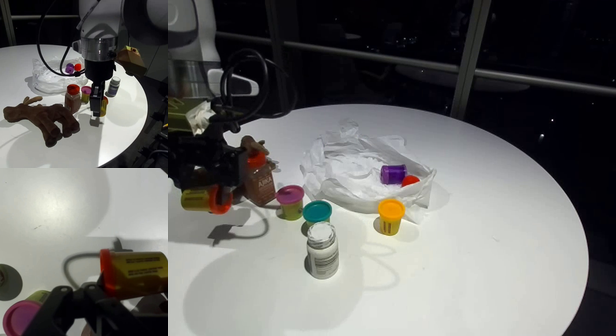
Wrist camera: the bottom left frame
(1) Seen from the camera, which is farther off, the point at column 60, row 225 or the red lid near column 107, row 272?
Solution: I think the point at column 60, row 225.
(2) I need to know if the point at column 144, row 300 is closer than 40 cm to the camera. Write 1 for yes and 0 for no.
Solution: 1
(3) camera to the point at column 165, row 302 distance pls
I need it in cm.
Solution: 22.2 cm, roughly.
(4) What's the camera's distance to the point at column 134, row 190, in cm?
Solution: 21.8 cm from the camera.
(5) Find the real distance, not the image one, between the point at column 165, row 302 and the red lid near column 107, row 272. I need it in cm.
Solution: Around 13.7 cm, point to point.
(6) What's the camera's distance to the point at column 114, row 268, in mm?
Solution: The point at column 114, row 268 sits about 135 mm away.
